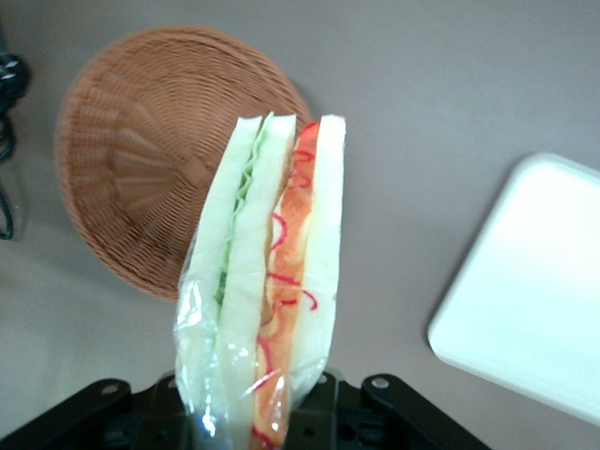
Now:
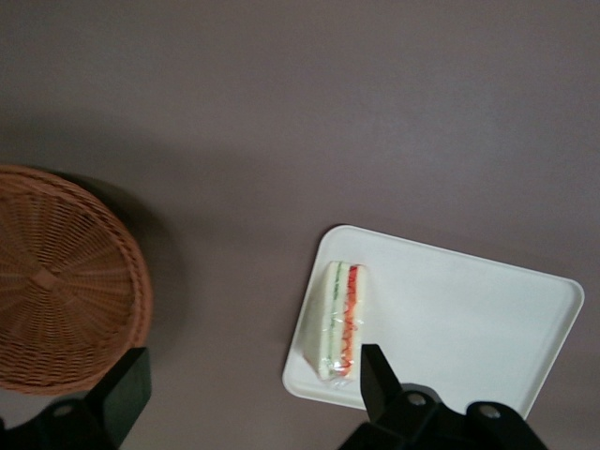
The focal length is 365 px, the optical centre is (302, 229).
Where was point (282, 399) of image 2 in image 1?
[418, 359]
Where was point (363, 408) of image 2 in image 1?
[510, 386]
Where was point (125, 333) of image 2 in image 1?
hidden
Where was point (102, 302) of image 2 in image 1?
hidden
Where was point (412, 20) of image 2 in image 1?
out of view
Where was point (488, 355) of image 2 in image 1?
out of view
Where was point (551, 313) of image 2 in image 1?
out of view
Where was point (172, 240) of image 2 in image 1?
hidden
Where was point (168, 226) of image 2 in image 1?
hidden
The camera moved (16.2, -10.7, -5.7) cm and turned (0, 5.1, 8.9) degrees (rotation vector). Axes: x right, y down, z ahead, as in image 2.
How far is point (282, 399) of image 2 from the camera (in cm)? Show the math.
In image 1: (418, 359)
Lens distortion: small
Corrected for the turn = (418, 359) rotated by (0, -5.1, -8.9) degrees = (401, 339)
Parallax in x = 401 - 282 = 119 px
Pixels from centre = 401 - 302 = 99 px
Depth = (focal length * move right - pixels from centre * move ahead) / parallax = (365 * 16.2 - 99 * (-5.7)) / 119 = (5913 - (-564.3)) / 119 = 6477.3 / 119 = 54.4 cm
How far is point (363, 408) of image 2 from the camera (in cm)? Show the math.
In image 1: (510, 386)
Lens distortion: small
Corrected for the turn = (510, 386) rotated by (0, -5.1, -8.9) degrees = (489, 349)
Parallax in x = 489 - 363 = 126 px
Pixels from centre = 489 - 302 = 187 px
Depth = (focal length * move right - pixels from centre * move ahead) / parallax = (365 * 16.2 - 187 * (-5.7)) / 126 = (5913 - (-1065.9)) / 126 = 6978.9 / 126 = 55.4 cm
